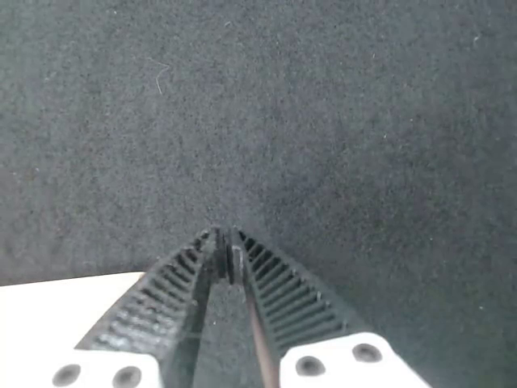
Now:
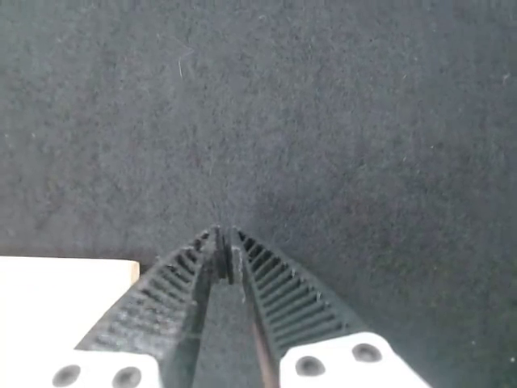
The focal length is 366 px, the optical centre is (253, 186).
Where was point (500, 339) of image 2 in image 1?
[509, 300]
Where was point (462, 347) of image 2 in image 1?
[471, 313]
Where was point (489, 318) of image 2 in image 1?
[494, 281]
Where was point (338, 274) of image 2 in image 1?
[336, 258]
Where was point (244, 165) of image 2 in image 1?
[231, 167]
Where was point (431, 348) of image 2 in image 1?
[439, 318]
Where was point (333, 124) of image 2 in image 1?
[310, 114]
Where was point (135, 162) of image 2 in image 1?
[131, 180]
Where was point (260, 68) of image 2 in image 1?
[233, 72]
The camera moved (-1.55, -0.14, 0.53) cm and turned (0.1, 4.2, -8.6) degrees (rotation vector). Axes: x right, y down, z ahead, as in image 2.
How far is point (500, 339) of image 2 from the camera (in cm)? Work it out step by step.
Same point in image 1: (509, 300)
Lens distortion: small
With the camera's turn undone = (509, 300) rotated by (-0.1, -4.2, 8.6) degrees = (452, 329)
Disparity in x = 452 - 500 = -48 px
Pixels from centre = 452 - 253 = 199 px
Depth = (focal length * move right - pixels from centre * move ahead) / disparity = (366 * (-1.55) - 199 * 0.53) / (-48) = (-567.3 - 105.47) / (-48) = -672.77 / (-48) = 14.0 cm
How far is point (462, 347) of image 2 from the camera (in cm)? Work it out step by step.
Same point in image 1: (471, 313)
Lens distortion: small
With the camera's turn undone = (471, 313) rotated by (-0.1, -4.2, 8.6) degrees = (416, 337)
Disparity in x = 416 - 462 = -46 px
Pixels from centre = 416 - 253 = 163 px
Depth = (focal length * move right - pixels from centre * move ahead) / disparity = (366 * (-1.55) - 163 * 0.53) / (-46) = (-567.3 - 86.39) / (-46) = -653.69 / (-46) = 14.2 cm
